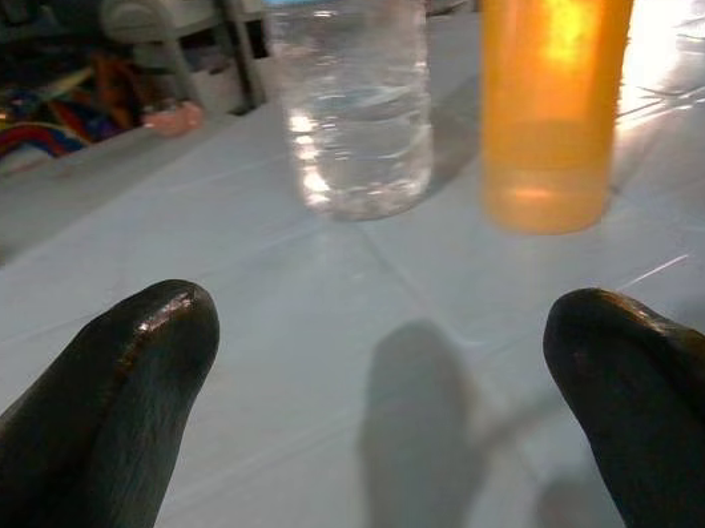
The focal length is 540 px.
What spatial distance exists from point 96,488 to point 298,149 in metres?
0.204

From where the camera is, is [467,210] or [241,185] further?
[241,185]

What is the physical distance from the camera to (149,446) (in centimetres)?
7.3

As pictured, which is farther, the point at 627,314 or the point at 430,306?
the point at 430,306

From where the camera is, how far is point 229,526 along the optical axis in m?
0.138

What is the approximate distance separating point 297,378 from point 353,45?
0.446 ft

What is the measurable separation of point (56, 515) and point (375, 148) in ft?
0.695

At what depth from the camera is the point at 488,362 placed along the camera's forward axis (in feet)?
0.564

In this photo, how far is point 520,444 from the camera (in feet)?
0.472

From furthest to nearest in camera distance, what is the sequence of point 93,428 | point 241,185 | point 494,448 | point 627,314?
point 241,185 > point 494,448 > point 627,314 > point 93,428

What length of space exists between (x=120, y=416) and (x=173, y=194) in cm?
29.9

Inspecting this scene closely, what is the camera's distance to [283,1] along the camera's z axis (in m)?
0.211

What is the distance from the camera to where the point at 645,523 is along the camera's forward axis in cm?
7.6

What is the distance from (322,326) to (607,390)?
0.420 ft

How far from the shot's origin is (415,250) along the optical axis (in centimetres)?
23.7

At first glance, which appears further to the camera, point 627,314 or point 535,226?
point 535,226

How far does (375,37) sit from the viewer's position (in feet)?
0.743

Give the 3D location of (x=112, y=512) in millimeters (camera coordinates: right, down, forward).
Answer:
(-28, 29, 63)

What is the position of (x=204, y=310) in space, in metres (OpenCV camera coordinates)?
(-0.026, 0.008, 0.096)

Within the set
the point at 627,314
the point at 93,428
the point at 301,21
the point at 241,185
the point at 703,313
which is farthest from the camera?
the point at 241,185

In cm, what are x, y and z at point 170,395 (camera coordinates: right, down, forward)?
(-2.8, 2.0, 8.2)

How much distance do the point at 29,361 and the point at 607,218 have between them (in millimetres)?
248

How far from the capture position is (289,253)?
25.4cm
